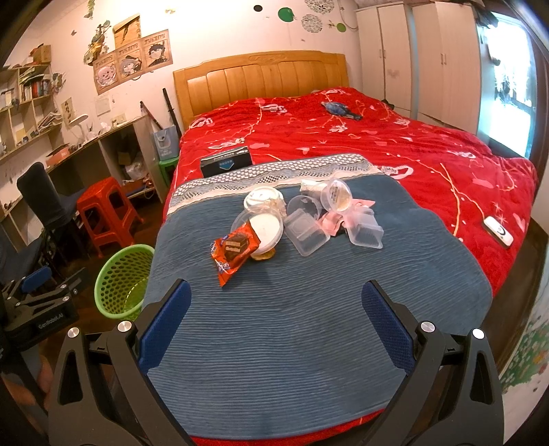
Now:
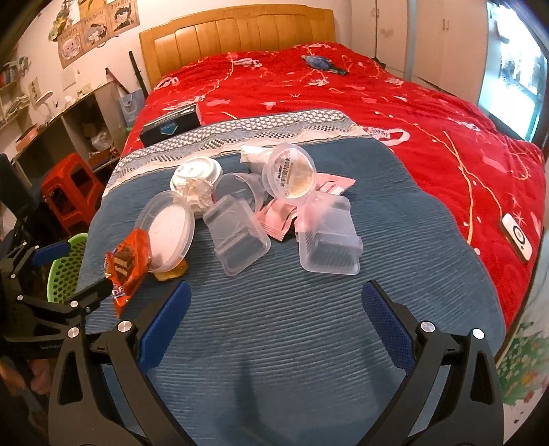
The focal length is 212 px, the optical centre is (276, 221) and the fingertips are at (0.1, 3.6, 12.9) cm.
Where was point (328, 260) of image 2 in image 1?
[365, 238]
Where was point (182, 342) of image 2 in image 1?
[274, 298]
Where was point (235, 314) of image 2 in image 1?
[312, 276]
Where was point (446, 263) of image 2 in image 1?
[437, 246]
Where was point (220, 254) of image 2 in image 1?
[298, 242]
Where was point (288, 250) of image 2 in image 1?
[339, 240]
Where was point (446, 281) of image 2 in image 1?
[437, 255]
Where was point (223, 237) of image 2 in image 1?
[300, 232]
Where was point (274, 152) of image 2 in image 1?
[328, 183]
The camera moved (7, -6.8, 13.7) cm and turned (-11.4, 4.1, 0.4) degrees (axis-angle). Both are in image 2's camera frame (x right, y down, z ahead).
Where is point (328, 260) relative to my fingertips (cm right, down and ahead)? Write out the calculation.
In image 1: (365, 238)
Lens distortion: small
With the camera's turn undone = (365, 238) rotated by (11.4, -4.1, -0.4) degrees = (348, 195)
Parallax in y = 195 - 260 = -65 px
Pixels from centre = 195 - 221 = -26 px
Depth = (focal length * move down - pixels from centre * move ahead) / parallax = (212 * (-6.8) - (-26) * 13.7) / (-65) = (-1441.6 - (-356.2)) / (-65) = -1085.4 / (-65) = 16.7 cm
Right of the camera = (x - centre x) * depth / focal length = (328 - 276) * 16.7 / 212 = 4.1 cm
Down from the camera = (y - centre y) * depth / focal length = (260 - 221) * 16.7 / 212 = 3.1 cm
Offset = (right, down, depth) - fingertips = (4.1, 3.1, 16.7) - (0.1, 3.6, 12.9) = (4.0, -0.5, 3.8) cm
Would the fingertips close on that exact spot? no
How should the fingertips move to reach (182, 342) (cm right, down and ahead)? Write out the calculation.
In image 1: (274, 298)
Lens distortion: too large to triangulate
Depth by eye ≈ 16.8 cm
Right of the camera ≈ -9.3 cm
Down from the camera ≈ 11.9 cm
Offset = (right, down, depth) - fingertips = (-9.3, 11.9, 16.8) - (0.1, 3.6, 12.9) = (-9.4, 8.3, 3.9) cm
Would the fingertips close on that exact spot? no
